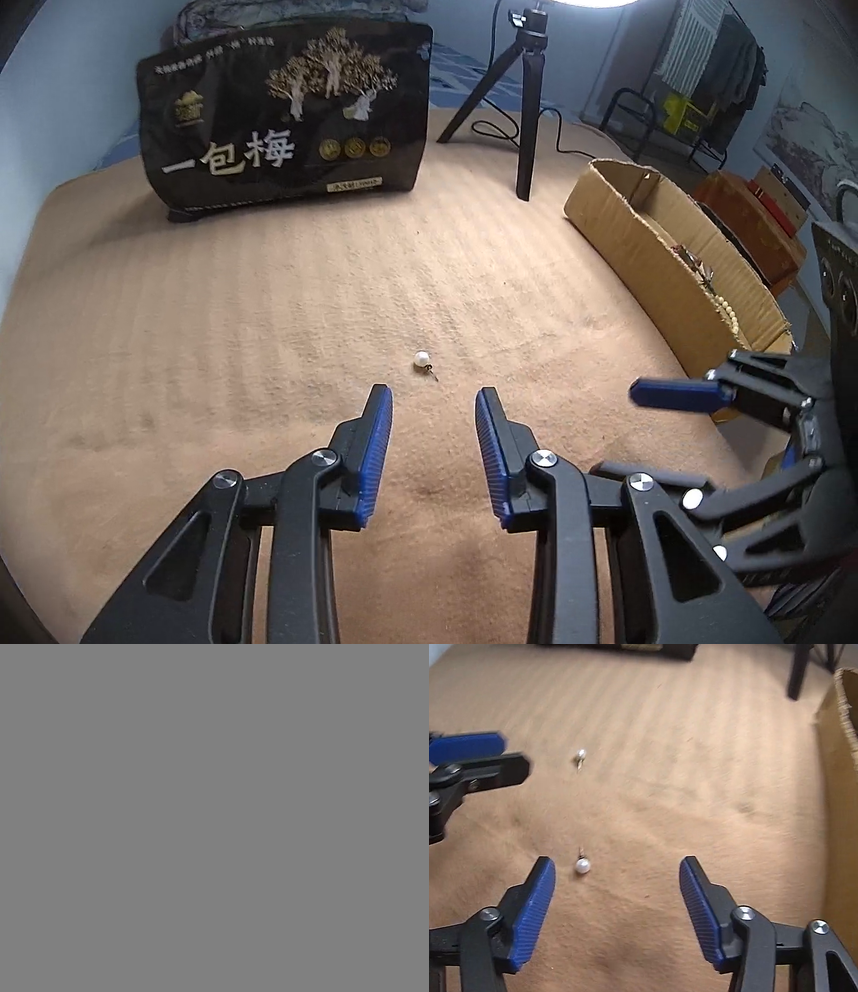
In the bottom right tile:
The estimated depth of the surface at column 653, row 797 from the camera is 182 mm.
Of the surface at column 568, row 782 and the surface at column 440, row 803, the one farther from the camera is the surface at column 568, row 782.
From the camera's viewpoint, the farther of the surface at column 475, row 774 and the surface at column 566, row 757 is the surface at column 566, row 757.
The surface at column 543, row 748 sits 210 mm from the camera.
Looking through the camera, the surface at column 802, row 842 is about 160 mm away.
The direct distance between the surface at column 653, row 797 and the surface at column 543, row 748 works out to 105 mm.
